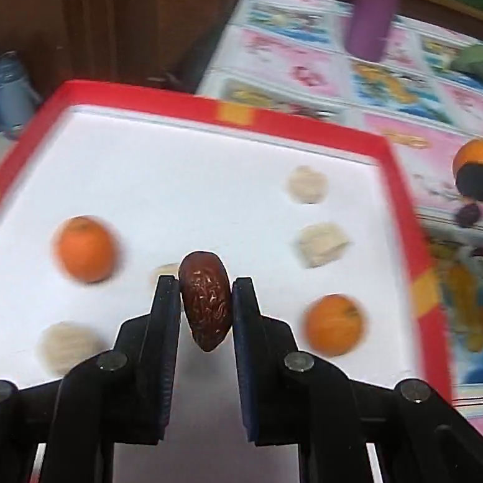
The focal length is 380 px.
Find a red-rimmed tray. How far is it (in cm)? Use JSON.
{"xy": [403, 206], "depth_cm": 24.0}
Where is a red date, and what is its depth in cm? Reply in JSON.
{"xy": [206, 299], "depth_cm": 11.7}
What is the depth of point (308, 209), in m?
0.251
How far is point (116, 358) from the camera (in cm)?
7.7
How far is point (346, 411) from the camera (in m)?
0.061
